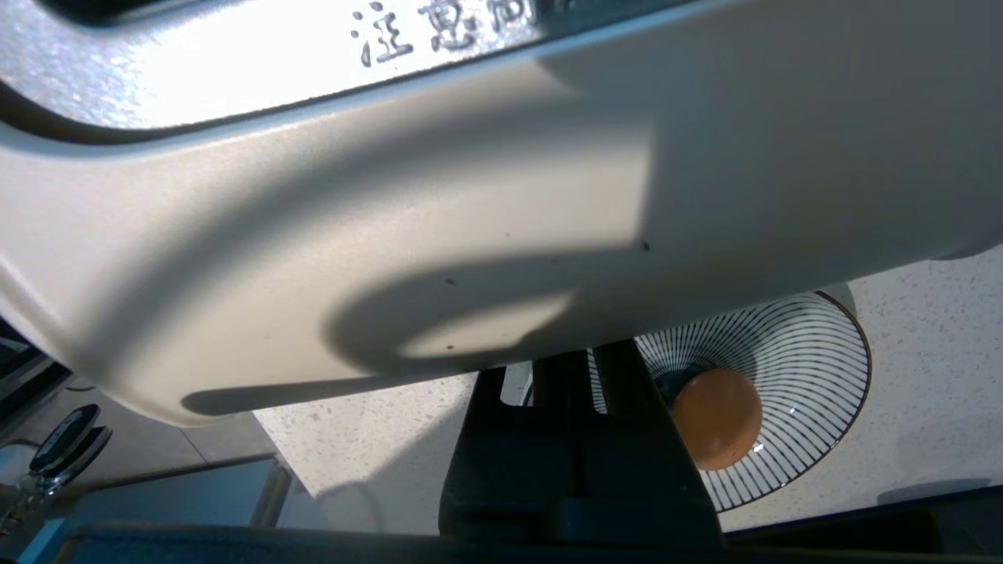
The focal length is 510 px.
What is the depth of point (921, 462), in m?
0.350
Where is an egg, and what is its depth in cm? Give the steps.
Position in the image: (718, 406)
Endpoints: (699, 374), (741, 458)
Size in the image = sqrt((741 - 699)^2 + (458 - 374)^2) = 94 px
Actual size ≈ 4.5 cm
Distance from the camera = focal length * actual size / size in the image = 510 * 4.5 / 94 = 24.4 cm
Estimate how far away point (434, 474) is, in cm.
32.5
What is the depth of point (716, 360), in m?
0.270
